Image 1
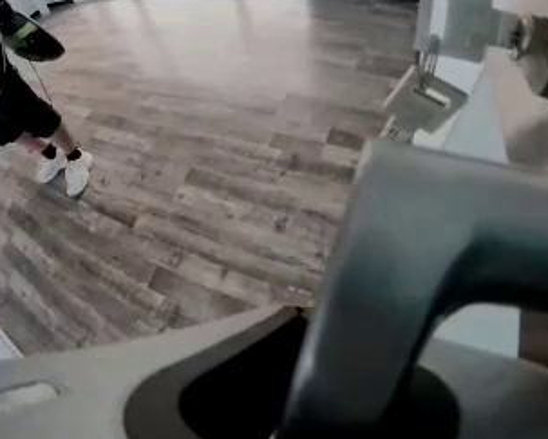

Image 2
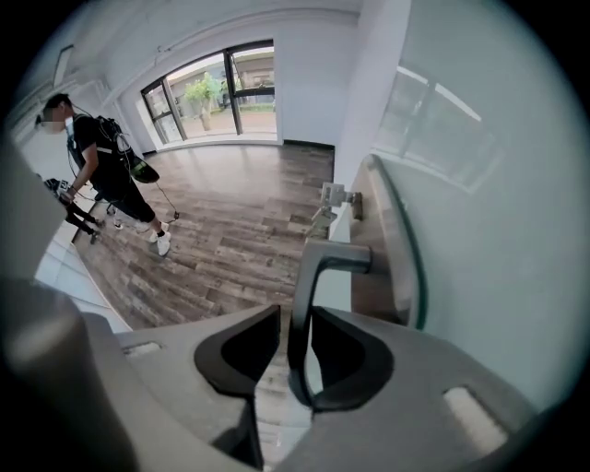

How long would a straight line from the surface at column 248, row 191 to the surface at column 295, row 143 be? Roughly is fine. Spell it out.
One hundred forty-two centimetres.
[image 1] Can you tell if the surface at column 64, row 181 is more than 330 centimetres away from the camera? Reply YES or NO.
NO.
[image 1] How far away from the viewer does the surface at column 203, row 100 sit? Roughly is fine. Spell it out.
One hundred fifty-four centimetres.
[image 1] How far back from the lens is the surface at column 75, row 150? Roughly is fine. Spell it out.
One hundred forty-three centimetres.
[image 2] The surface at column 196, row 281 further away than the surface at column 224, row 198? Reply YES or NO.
NO.
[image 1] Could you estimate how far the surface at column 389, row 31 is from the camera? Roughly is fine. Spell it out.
One hundred fifty-seven centimetres.
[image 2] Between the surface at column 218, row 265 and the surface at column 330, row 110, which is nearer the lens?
The surface at column 218, row 265.
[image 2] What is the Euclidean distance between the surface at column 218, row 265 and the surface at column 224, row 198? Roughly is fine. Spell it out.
Eighty-six centimetres.
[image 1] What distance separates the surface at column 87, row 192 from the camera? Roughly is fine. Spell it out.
One hundred forty-one centimetres.
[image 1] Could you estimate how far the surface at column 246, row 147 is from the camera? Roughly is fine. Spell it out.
One hundred thirty-five centimetres.
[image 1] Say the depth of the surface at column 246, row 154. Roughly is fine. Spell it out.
One hundred thirty-four centimetres.
